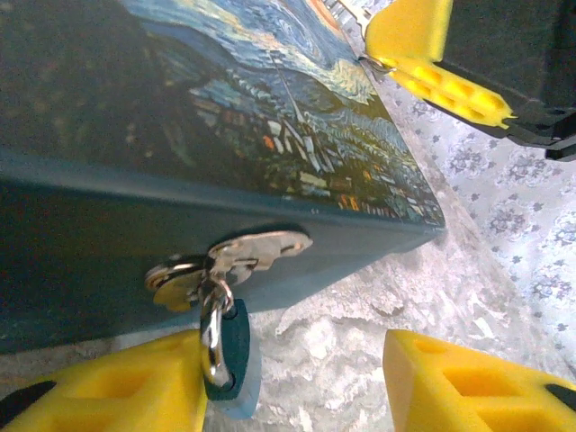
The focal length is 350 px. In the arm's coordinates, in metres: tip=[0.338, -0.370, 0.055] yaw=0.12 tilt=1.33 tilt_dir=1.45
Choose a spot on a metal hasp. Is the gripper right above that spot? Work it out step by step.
Metal hasp: pixel (256, 247)
Going straight down, the gripper lands at: (213, 387)
Gap right in the image ~ -0.029 m, after correcting for the viewing angle (in raw pixels, the point is right of the landing spot)
Gap up in the image ~ 0.007 m
Image right, in the arm's axes = (cos(yaw), sin(yaw)) = (cos(0.12), sin(0.12)) = (0.993, 0.120)
Image up, in the arm's axes = (-sin(yaw), cos(yaw)) = (-0.120, 0.993)
Move = gap right * image right + gap up * image up = -0.029 * (0.993, 0.120) + 0.007 * (-0.120, 0.993) = (-0.030, 0.003) m
Target = tip + move = (0.338, -0.370) + (-0.030, 0.003) = (0.308, -0.367) m
Distance to move = sqrt((-0.030)**2 + 0.003**2) = 0.030 m
Lined up (within 0.02 m)? 0.030 >= 0.02, so no
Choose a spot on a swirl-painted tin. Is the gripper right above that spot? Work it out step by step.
Swirl-painted tin: pixel (225, 90)
Going straight down, the gripper lands at: (213, 387)
Gap right in the image ~ -0.050 m, after correcting for the viewing angle (in raw pixels, the point is right of the landing spot)
Gap up in the image ~ 0.030 m
Image right, in the arm's axes = (cos(yaw), sin(yaw)) = (cos(0.12), sin(0.12)) = (0.993, 0.120)
Image up, in the arm's axes = (-sin(yaw), cos(yaw)) = (-0.120, 0.993)
Move = gap right * image right + gap up * image up = -0.050 * (0.993, 0.120) + 0.030 * (-0.120, 0.993) = (-0.053, 0.024) m
Target = tip + move = (0.338, -0.370) + (-0.053, 0.024) = (0.285, -0.346) m
Distance to move = sqrt((-0.053)**2 + 0.024**2) = 0.058 m
Lined up (within 0.02 m)? 0.058 >= 0.02, so no
